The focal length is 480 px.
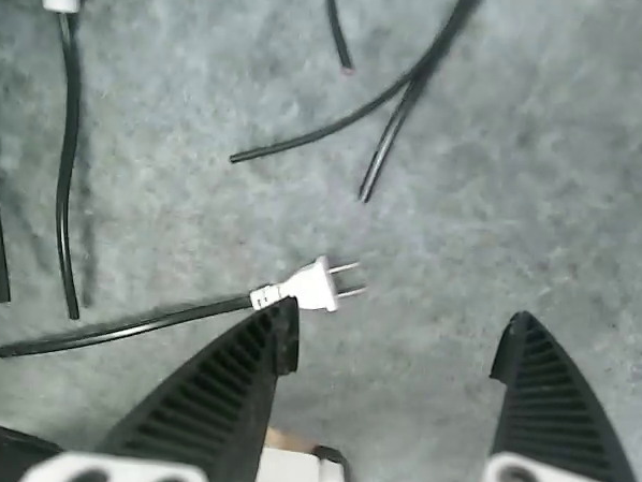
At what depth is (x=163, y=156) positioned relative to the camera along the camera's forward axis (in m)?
0.205

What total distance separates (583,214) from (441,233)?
63 mm

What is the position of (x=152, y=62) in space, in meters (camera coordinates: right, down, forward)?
(-0.066, -0.071, 0.195)

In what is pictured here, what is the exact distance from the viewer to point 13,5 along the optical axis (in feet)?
0.623

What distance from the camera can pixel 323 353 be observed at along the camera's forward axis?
0.755 ft

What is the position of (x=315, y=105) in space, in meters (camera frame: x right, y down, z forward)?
(-0.002, -0.055, 0.198)

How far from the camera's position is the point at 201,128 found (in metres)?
0.202

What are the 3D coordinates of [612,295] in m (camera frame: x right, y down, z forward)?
(0.135, 0.025, 0.221)

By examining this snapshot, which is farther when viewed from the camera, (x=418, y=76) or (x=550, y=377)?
(x=418, y=76)

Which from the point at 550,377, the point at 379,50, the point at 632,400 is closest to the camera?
the point at 550,377

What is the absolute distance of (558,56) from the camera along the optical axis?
192 millimetres

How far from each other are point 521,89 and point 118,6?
16.2cm

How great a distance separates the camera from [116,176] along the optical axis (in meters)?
0.208

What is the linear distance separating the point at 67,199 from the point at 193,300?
6.7 cm

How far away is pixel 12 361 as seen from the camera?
0.768ft

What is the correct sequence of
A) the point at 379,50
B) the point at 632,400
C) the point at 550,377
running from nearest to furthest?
the point at 550,377 < the point at 379,50 < the point at 632,400

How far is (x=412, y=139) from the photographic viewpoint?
0.202m

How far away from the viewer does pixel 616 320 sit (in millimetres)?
225

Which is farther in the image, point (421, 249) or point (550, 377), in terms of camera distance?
point (421, 249)

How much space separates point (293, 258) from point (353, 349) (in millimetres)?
53

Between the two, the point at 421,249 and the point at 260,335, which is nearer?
the point at 260,335

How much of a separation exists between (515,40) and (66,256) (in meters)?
0.205
